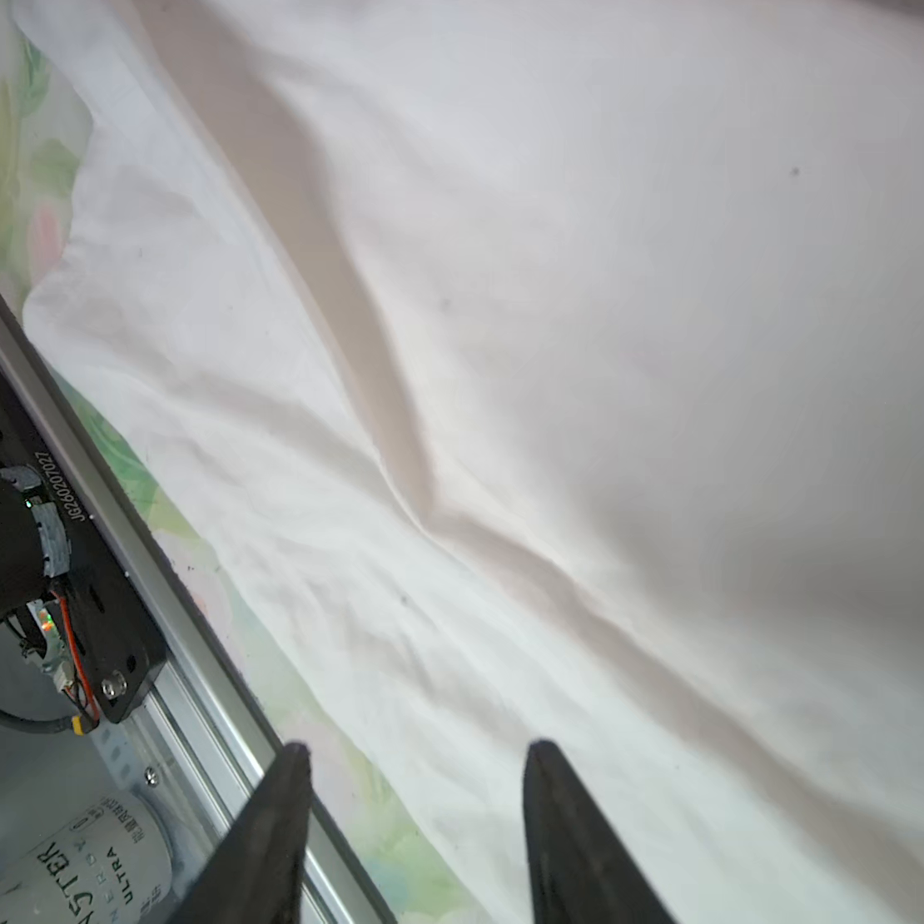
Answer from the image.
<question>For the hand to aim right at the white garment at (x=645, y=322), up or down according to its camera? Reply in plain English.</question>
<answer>For pointing at the white garment at (x=645, y=322), the required shift in the wrist image is up.</answer>
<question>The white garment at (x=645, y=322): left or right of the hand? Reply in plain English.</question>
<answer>Aligning the TCP with the white garment at (x=645, y=322) requires a shift to the right.</answer>
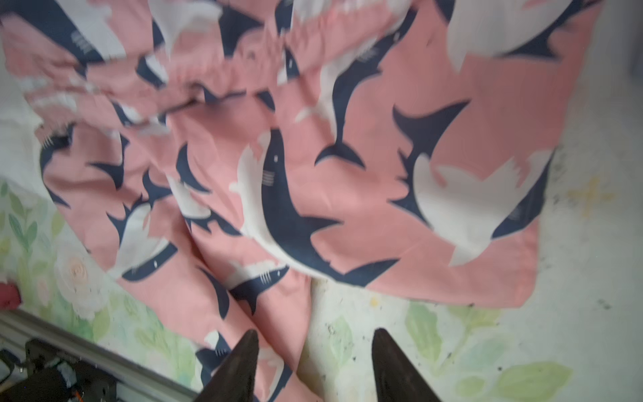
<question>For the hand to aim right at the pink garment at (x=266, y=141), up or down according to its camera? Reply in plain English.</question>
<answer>For pointing at the pink garment at (x=266, y=141), the required shift in the wrist image is up.</answer>
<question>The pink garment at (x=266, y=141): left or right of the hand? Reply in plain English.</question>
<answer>Aligning the TCP with the pink garment at (x=266, y=141) requires a shift to the left.</answer>
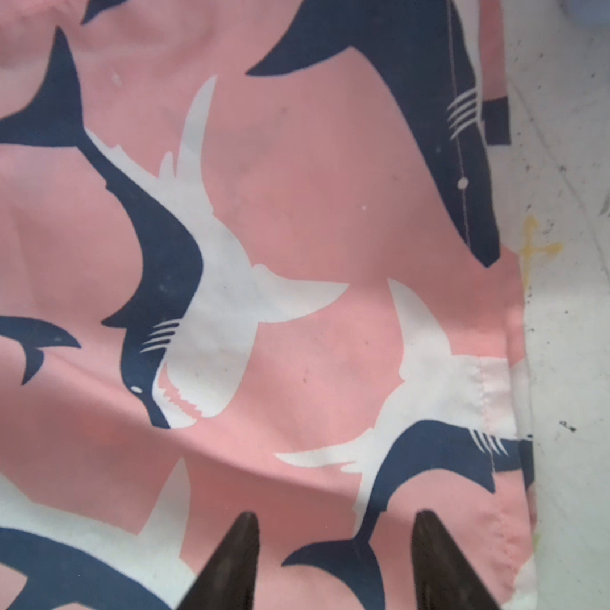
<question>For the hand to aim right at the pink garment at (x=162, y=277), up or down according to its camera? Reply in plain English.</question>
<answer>For pointing at the pink garment at (x=162, y=277), the required shift in the wrist image is up.</answer>
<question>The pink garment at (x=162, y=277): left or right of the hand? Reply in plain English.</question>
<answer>Aligning the TCP with the pink garment at (x=162, y=277) requires a shift to the left.</answer>
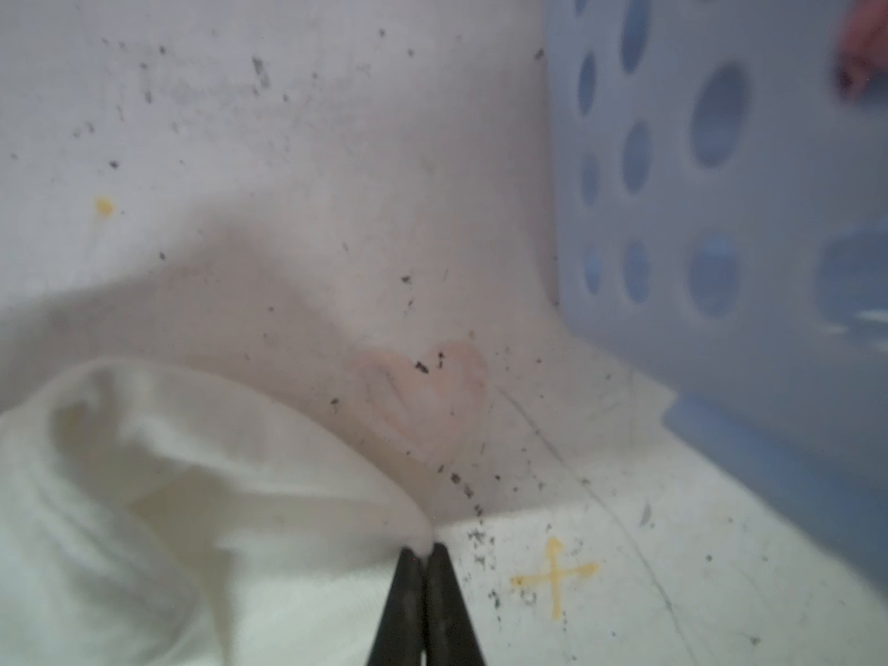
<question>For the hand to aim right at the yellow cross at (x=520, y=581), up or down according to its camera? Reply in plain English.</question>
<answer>For pointing at the yellow cross at (x=520, y=581), the required shift in the wrist image is down.</answer>
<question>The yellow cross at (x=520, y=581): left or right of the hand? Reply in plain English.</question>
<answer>Aligning the TCP with the yellow cross at (x=520, y=581) requires a shift to the right.</answer>
